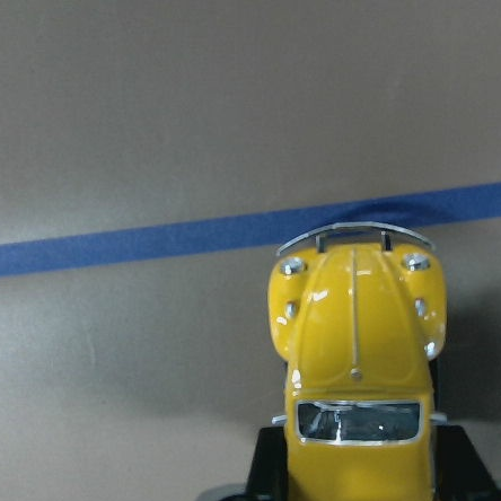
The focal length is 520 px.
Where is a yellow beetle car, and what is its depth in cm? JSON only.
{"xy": [357, 290], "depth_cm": 13.0}
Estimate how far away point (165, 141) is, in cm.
15.7
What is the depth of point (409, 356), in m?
0.13
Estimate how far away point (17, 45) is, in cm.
15.4
